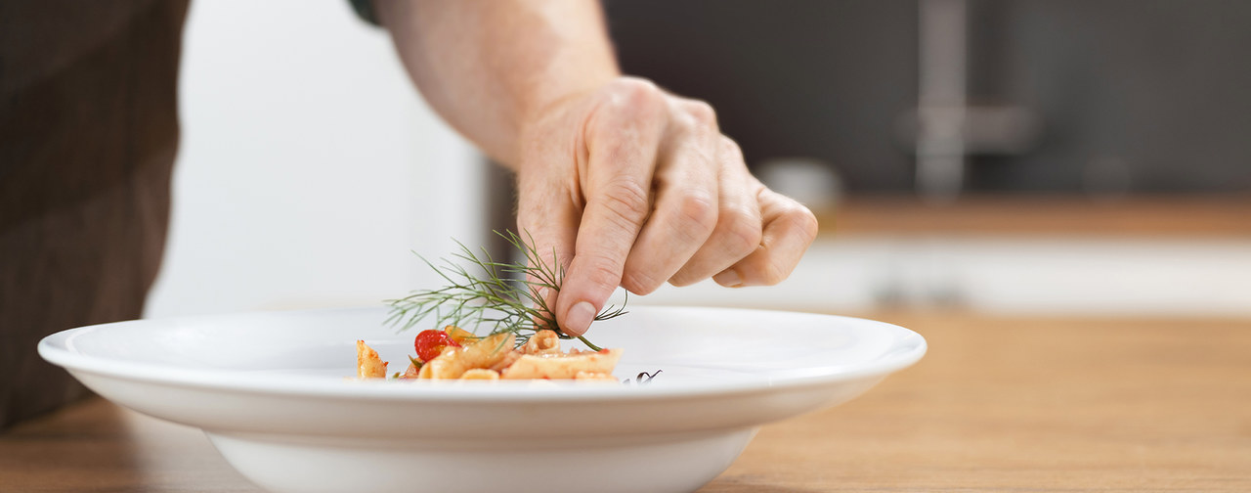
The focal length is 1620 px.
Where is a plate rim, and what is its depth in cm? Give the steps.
Position in the image: (456, 393)
Edge pixels: (38, 349), (914, 362)
Apparent span = √((914 − 38)² + (362 − 349)²) = 876 px
Real span ≈ 23.8 cm
Distance from the camera = focal length × real span ÷ apparent span = 1620 × 23.8 ÷ 876 = 44.0 cm
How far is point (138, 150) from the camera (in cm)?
76.7
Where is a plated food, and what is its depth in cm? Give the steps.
Position in the image: (492, 358)
Edge pixels: (357, 355), (620, 358)
Apparent span = √((620 − 357)² + (358 − 355)²) = 263 px
Real span ≈ 8.9 cm
Distance from the camera = focal length × real span ÷ apparent span = 1620 × 8.9 ÷ 263 = 54.8 cm
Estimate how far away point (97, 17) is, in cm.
72.8
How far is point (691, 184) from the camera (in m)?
0.626
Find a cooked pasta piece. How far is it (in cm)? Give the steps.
Position in the image: (562, 364)
Edge pixels: (500, 372), (621, 357)
Apparent span = √((621 − 500)² + (372 − 357)²) = 122 px
Real span ≈ 3.9 cm
Distance from the camera = focal length × real span ÷ apparent span = 1620 × 3.9 ÷ 122 = 51.8 cm
